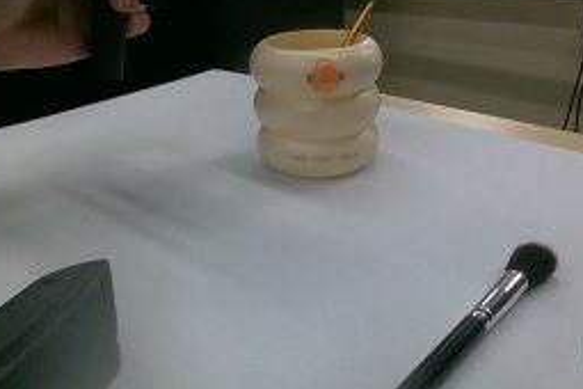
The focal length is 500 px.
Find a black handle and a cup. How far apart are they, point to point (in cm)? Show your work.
Black handle: at (108, 21), depth ≈ 34.3 cm
Cup: at (316, 97), depth ≈ 35.5 cm
Offset in the image plane ≈ 15.3 cm
Depth offset = 35.5 − 34.3 = 1.2 cm
Total distance = √(offset in the image plane² + depth offset²) = √(15.3² + 1.2²) = 15.3 cm
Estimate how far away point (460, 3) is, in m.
1.476
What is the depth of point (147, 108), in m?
0.579
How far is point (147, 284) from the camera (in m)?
0.290
